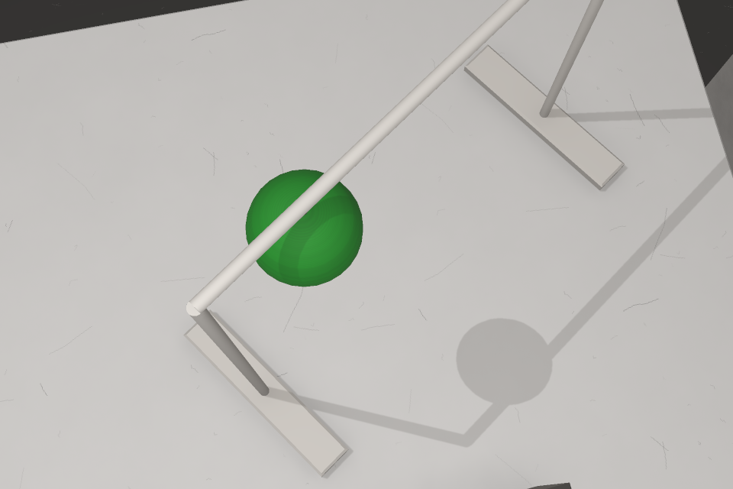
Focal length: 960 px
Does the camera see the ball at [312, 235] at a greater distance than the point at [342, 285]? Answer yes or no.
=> No
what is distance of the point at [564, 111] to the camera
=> 32.9 inches
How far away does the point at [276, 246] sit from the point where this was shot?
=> 18.6 inches
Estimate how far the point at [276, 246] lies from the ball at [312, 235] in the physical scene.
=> 0.8 inches
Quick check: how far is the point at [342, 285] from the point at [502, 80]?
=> 9.0 inches
